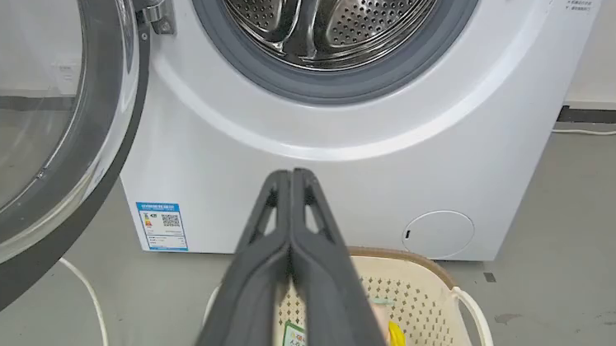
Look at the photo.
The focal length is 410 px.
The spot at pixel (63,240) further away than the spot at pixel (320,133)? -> No
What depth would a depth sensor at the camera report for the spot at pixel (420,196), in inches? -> 23.9 in
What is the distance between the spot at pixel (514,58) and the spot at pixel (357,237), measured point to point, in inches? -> 13.8 in
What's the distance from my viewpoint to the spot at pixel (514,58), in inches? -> 19.0 in
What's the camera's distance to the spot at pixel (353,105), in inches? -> 21.3 in
